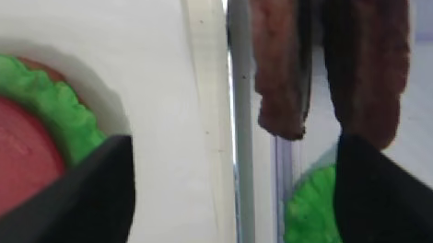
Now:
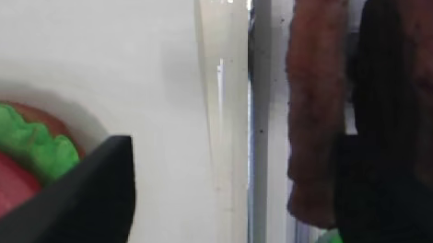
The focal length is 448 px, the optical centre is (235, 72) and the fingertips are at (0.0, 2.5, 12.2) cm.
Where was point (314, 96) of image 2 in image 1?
[269, 13]
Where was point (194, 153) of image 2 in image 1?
[183, 99]
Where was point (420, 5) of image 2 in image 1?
out of view
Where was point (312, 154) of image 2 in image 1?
[272, 65]
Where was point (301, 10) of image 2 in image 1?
out of view
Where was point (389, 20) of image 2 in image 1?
out of view
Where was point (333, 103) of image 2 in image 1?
[286, 18]
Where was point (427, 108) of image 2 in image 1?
[364, 18]
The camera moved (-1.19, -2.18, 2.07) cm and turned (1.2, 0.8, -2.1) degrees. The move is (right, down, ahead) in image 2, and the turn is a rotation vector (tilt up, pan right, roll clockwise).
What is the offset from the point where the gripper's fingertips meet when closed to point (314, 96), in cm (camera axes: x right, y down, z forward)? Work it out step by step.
Match in image 1: (269, 13)
Lens distortion: small
Without the rotation = (269, 13) rotated by (-1.2, -0.8, 2.1) degrees = (265, 24)
Disparity in y = 24 - 96 = -72 px
Pixels from centre = 24 - 72 = -48 px
Depth = (focal length × move down - pixels from centre × move ahead) / disparity = (448 × (-2.18) - (-48) × 2.07) / (-72) = (-976.64 - (-99.36)) / (-72) = -877.28 / (-72) = 12.2 cm
Right of the camera = (x - centre x) × depth / focal length = (314 - 235) × 12.2 / 448 = 2.2 cm
Down from the camera = (y - centre y) × depth / focal length = (96 - 72) × 12.2 / 448 = 0.7 cm
From the fingertips = (right, down, depth) - fingertips = (2.2, 0.7, 12.2) - (0.0, 2.5, 12.2) = (2.2, -1.8, 0.0) cm
Would closing now pinch that exact spot? maybe
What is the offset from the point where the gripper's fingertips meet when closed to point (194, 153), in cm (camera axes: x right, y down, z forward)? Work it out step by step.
Match in image 1: (183, 99)
Lens distortion: small
Without the rotation = (183, 99) rotated by (-1.2, -0.8, 2.1) degrees = (175, 106)
Disparity in y = 106 - 153 = -47 px
Pixels from centre = 106 - 72 = 34 px
Depth = (focal length × move down - pixels from centre × move ahead) / disparity = (448 × (-2.18) - 34 × 2.07) / (-47) = (-976.64 - 70.38) / (-47) = -1047.02 / (-47) = 22.3 cm
Right of the camera = (x - centre x) × depth / focal length = (194 - 235) × 22.3 / 448 = -2.0 cm
Down from the camera = (y - centre y) × depth / focal length = (153 - 72) × 22.3 / 448 = 4.0 cm
From the fingertips = (right, down, depth) - fingertips = (-2.0, 4.0, 22.3) - (0.0, 2.5, 12.2) = (-2.0, 1.5, 10.1) cm
Would closing now pinch that exact spot? no
